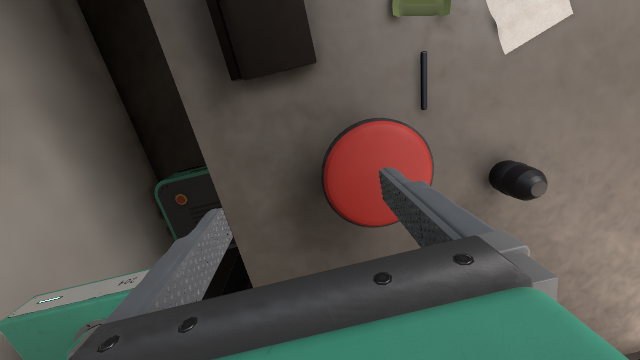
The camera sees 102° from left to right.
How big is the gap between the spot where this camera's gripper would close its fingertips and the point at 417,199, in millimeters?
83

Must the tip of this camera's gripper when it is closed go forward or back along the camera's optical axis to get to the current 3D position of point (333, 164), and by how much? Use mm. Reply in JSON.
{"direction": "forward", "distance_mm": 270}

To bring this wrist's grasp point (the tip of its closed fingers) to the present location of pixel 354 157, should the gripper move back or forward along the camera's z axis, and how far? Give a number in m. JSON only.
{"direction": "forward", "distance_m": 0.267}

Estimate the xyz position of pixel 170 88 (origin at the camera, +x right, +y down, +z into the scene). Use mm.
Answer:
(-696, -426, 1214)

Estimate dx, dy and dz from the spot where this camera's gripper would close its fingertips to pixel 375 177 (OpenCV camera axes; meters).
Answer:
(0.110, -0.021, 0.280)

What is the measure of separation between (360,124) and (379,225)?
0.196m

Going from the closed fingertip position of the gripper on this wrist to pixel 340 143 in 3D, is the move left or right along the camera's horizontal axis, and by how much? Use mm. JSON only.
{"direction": "right", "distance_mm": 46}

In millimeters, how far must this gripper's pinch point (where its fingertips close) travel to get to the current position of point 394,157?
310

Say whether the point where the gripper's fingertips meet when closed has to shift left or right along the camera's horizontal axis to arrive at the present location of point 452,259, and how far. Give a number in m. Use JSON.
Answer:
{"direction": "right", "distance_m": 0.045}

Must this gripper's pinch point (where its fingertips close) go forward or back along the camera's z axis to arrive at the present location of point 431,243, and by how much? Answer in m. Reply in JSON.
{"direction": "back", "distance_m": 0.072}

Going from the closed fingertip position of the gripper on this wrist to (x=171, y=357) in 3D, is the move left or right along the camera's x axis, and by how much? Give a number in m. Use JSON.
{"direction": "left", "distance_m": 0.022}

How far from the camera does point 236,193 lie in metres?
0.570

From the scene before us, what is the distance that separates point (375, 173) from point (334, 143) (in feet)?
0.295

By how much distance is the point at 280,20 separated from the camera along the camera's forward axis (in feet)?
1.488

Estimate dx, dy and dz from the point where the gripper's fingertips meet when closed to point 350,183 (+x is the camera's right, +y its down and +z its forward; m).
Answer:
(0.066, -0.011, 0.281)

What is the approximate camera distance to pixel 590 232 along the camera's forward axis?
653 millimetres

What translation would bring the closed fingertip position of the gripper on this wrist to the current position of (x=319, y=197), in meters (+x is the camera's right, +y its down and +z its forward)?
(0.010, 0.022, 0.399)

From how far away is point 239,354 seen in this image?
0.178 ft

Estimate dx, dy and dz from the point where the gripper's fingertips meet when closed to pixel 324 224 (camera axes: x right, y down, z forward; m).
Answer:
(0.022, 0.086, 0.420)

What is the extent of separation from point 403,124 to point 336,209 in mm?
192
